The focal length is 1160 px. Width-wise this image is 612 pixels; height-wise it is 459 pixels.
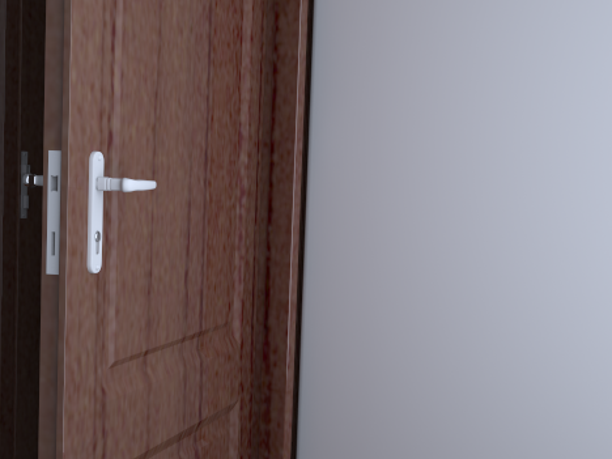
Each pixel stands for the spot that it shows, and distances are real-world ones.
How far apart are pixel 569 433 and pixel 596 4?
60cm

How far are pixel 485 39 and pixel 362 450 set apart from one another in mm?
678

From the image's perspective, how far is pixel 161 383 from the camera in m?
1.56

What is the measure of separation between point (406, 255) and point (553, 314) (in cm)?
27

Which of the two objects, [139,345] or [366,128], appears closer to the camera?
[139,345]

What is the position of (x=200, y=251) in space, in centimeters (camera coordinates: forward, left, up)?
(169, 15, -3)

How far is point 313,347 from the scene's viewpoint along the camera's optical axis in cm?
193

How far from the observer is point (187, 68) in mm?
1612

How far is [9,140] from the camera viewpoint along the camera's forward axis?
2406mm

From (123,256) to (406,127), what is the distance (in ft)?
1.82

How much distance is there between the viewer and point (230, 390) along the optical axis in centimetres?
184

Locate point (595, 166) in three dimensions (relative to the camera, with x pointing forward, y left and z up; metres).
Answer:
(1.59, -0.40, 0.09)

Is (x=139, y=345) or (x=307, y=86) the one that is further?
(x=307, y=86)

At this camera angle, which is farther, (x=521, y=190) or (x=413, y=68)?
(x=413, y=68)

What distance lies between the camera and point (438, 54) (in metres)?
1.76

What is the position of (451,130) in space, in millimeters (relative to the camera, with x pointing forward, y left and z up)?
(1744, -220, 149)

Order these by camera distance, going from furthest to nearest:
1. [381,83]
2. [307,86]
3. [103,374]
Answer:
1. [307,86]
2. [381,83]
3. [103,374]

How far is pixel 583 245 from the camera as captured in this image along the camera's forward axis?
1.60m

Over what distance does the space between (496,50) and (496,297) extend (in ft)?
1.19

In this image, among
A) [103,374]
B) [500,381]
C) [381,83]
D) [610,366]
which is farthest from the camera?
[381,83]

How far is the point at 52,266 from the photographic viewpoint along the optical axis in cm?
131

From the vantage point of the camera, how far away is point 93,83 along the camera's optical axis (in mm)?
1332

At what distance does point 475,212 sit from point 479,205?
0.01 metres
